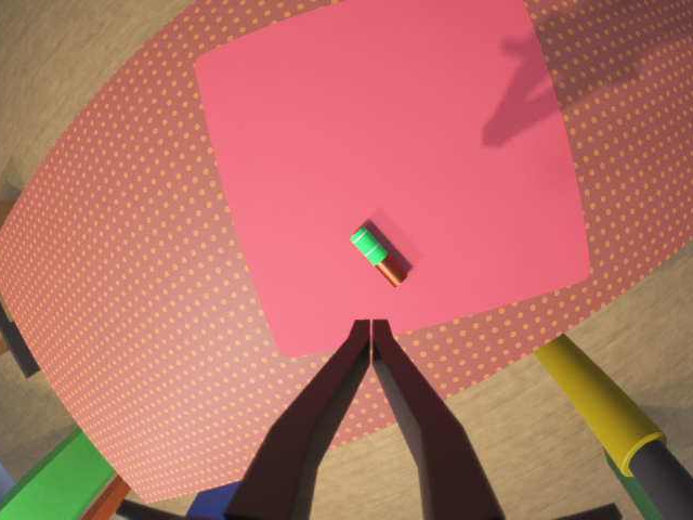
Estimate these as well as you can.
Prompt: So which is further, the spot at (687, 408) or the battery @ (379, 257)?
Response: spot at (687, 408)

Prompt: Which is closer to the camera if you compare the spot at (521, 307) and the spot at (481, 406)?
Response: spot at (521, 307)

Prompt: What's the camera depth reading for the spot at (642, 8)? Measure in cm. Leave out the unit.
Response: 25.6

